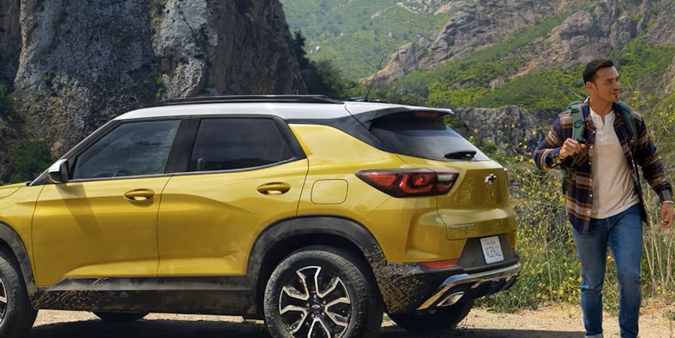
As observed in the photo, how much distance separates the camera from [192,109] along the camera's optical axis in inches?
289

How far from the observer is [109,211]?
723 cm

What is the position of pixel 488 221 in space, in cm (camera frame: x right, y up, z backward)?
(105, -36, -668)

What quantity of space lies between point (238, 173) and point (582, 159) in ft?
7.99

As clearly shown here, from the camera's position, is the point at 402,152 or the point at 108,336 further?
the point at 108,336

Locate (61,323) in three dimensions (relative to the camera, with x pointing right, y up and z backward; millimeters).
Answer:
(-2649, -1479, -9416)

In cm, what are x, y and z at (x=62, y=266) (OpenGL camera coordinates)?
(-207, -74, -742)

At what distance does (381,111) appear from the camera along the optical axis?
6.76m

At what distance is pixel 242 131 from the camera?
7075 millimetres

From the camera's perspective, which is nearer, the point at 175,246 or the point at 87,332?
the point at 175,246

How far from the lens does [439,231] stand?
633 centimetres

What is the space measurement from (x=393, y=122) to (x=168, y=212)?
173 cm

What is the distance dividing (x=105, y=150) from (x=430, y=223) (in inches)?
107

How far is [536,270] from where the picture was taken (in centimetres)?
1027

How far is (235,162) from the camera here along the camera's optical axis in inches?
275

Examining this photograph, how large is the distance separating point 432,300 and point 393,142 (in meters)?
1.11

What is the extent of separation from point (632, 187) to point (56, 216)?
4.25m

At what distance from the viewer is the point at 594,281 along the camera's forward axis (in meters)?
6.04

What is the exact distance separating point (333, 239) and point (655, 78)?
751 cm

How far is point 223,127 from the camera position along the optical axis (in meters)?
7.14
